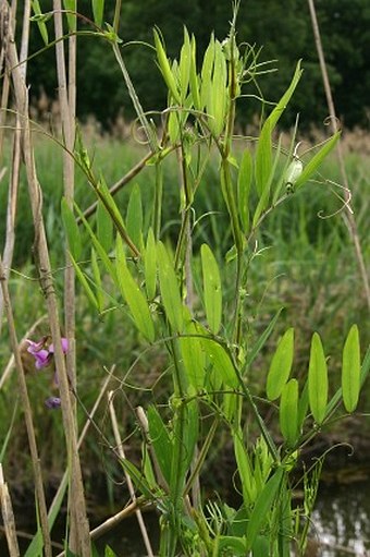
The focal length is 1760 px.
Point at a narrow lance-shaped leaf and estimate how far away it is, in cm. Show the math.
Location: (133, 295)
Edges: (116, 239), (150, 341)
Apparent size = sqrt((150 - 116)^2 + (341 - 239)^2) = 108 px
Actual size: about 4.6 cm
Depth = focal length * actual size / apparent size = 1760 * 4.6 / 108 = 75.0 cm
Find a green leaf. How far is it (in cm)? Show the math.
Location: (267, 136)
Edges: (262, 208), (299, 61)
Apparent size = sqrt((299 - 262)^2 + (208 - 61)^2) = 152 px
Actual size: about 6.7 cm
Depth = focal length * actual size / apparent size = 1760 * 6.7 / 152 = 77.6 cm
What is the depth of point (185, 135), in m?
0.790
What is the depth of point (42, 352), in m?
0.962
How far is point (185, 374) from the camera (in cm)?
78.8
